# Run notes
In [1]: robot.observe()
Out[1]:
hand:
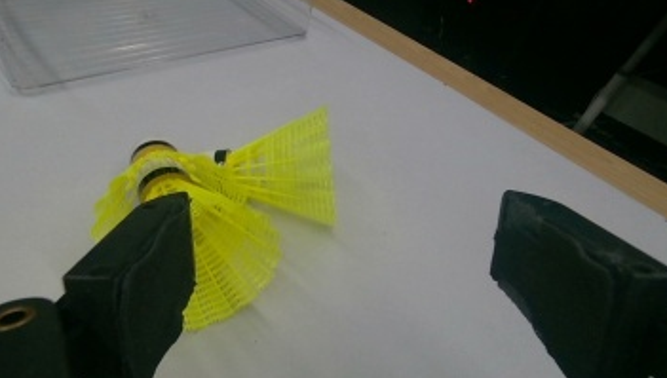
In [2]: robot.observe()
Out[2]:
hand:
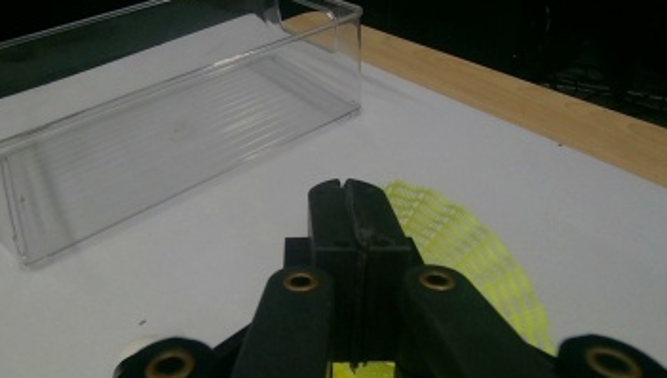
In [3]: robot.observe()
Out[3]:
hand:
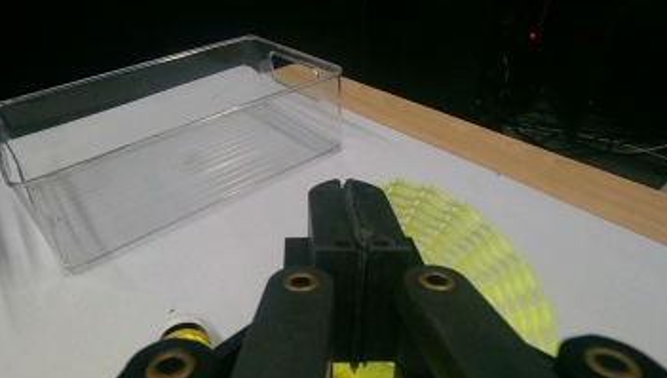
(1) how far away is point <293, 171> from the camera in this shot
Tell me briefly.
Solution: Somewhere near 367 mm.
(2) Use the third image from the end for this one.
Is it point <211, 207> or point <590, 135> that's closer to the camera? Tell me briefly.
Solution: Point <211, 207> is the nearer one.
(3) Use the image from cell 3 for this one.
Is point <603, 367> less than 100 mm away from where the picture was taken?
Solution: Yes.
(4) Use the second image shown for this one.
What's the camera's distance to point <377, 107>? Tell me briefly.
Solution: It's 328 mm away.
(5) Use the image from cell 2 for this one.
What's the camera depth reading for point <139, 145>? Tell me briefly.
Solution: Maybe 226 mm.
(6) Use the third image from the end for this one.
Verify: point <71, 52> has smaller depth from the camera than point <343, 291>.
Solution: No.
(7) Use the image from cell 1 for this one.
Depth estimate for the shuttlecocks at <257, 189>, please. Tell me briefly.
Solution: 210 mm, roughly.
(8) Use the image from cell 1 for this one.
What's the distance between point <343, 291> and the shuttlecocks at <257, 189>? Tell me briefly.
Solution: About 67 mm, straight-line.
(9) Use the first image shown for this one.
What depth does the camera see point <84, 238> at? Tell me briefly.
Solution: The depth is 190 mm.
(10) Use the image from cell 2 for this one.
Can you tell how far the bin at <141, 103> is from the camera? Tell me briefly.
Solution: That's 212 mm.
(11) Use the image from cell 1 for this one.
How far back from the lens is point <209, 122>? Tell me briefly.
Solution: About 274 mm from the camera.
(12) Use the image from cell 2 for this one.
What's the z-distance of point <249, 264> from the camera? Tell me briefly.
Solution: Roughly 218 mm from the viewpoint.
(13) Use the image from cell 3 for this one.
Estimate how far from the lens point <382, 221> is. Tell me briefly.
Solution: I'd estimate 94 mm.
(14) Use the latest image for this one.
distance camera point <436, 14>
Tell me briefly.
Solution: Point <436, 14> sits about 1369 mm away.
